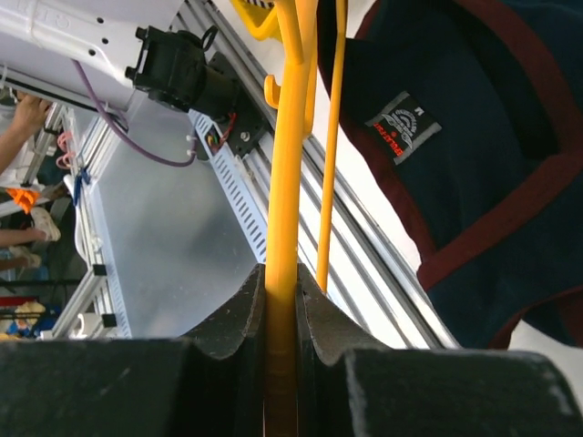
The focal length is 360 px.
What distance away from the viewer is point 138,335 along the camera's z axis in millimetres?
641

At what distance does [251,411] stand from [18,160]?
1.54m

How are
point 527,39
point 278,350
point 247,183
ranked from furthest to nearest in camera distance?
1. point 247,183
2. point 527,39
3. point 278,350

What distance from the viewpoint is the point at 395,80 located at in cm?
26.8

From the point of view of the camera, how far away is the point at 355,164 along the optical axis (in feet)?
1.25

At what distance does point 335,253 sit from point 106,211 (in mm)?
641

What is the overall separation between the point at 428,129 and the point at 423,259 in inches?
3.48

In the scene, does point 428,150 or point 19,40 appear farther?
point 19,40

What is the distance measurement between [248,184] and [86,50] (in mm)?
239

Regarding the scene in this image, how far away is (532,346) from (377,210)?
0.555 feet

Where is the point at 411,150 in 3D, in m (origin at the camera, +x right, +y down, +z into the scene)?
(0.085, -0.050, 0.253)

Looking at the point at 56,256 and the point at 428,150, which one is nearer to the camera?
the point at 428,150

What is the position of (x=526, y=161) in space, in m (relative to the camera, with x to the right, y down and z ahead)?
(0.137, -0.035, 0.205)

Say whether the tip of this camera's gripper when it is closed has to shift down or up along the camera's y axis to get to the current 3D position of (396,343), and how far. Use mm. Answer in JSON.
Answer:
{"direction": "down", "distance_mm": 93}

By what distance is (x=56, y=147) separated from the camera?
48.59 inches

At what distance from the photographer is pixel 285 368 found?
10.2cm

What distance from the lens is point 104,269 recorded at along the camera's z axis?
0.76 meters

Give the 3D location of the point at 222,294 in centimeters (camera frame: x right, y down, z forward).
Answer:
(-9.6, 10.2, 49.9)

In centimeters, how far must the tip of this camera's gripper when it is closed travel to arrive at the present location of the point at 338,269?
23.9

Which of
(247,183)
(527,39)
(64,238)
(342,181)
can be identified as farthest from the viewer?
(64,238)

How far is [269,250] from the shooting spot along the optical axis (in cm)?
11.5

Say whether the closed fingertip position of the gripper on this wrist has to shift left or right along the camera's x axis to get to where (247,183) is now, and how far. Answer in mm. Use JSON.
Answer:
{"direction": "left", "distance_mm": 57}

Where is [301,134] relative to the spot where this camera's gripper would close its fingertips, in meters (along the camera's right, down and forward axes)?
(0.007, -0.051, -0.023)

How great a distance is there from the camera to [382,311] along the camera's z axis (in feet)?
1.12

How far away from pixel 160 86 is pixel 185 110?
5.4 centimetres

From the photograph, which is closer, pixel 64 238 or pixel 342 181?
pixel 342 181

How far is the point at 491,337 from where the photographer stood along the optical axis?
20.1 centimetres
